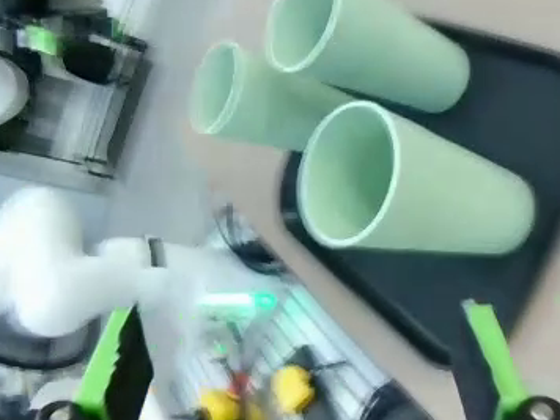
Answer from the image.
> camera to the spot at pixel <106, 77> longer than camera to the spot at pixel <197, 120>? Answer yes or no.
yes
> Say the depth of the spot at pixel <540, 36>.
40.7 cm
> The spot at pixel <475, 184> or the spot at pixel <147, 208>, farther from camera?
the spot at pixel <147, 208>
